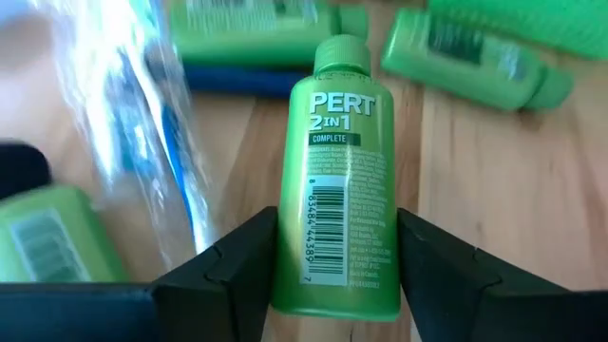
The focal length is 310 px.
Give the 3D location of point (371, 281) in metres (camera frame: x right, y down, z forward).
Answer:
(0.018, 0.029, 0.082)

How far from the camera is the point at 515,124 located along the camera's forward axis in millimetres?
171

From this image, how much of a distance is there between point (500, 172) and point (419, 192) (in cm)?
4.8

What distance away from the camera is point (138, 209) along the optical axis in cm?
12.3

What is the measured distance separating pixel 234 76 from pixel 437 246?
11.3cm

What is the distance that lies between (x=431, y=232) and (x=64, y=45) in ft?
0.603

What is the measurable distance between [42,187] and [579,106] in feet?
0.914

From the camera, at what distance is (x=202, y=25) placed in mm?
136

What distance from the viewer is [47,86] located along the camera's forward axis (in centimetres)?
13.9

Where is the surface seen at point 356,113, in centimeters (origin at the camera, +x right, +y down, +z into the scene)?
(1.6, -1.9, 9.9)

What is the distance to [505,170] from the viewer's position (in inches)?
6.20

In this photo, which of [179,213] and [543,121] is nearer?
[179,213]

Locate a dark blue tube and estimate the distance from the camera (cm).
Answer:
(242, 80), 14.3 cm

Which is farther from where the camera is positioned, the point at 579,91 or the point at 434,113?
the point at 579,91

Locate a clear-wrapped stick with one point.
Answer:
(142,113)

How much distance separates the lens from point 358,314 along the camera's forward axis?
3.10 inches

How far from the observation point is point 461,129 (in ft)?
0.538

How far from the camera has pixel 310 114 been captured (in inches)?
3.93

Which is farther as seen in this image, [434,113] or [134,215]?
[434,113]
